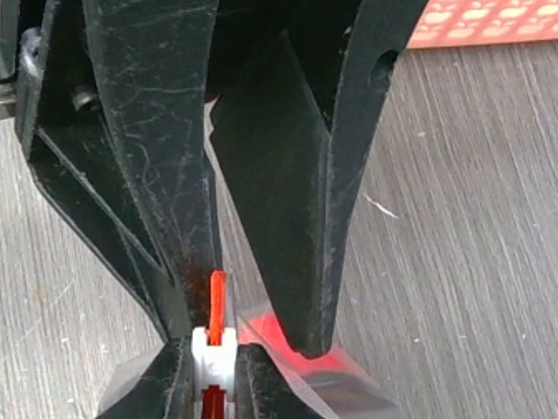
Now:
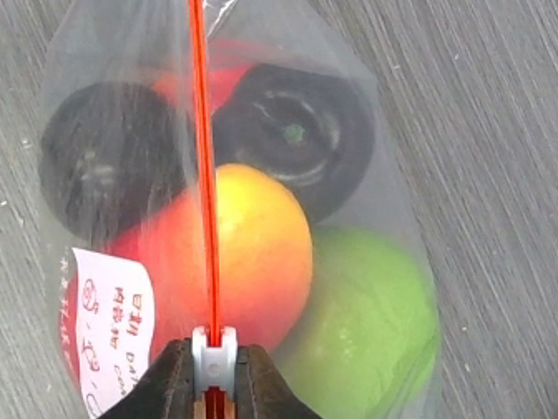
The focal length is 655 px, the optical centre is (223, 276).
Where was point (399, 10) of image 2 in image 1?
[472, 283]
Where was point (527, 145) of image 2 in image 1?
out of view
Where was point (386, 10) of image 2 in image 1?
[459, 282]
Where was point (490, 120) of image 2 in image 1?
[550, 404]
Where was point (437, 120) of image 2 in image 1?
[496, 395]
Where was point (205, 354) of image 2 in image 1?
moved
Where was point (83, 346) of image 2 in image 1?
out of view
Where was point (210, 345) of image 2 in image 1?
moved
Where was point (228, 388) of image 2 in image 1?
moved
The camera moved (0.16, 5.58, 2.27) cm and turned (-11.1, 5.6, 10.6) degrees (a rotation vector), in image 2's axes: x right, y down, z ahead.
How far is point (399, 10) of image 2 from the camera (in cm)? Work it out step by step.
In image 1: (472, 283)
Lens distortion: small
Corrected for the turn = (472, 283) rotated by (11.1, -5.6, -10.6) degrees = (392, 117)
Parallax in y = 117 - 10 = 107 px
Pixels from centre = 117 - 276 = -159 px
Depth = (focal length * move down - pixels from centre * move ahead) / parallax = (655 * 5.58 - (-159) * 2.27) / 107 = (3654.9 - (-360.93)) / 107 = 4015.83 / 107 = 37.5 cm
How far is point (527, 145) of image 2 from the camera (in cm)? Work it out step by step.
In image 1: out of view, so can't triangulate
Estimated depth ~ 37.1 cm
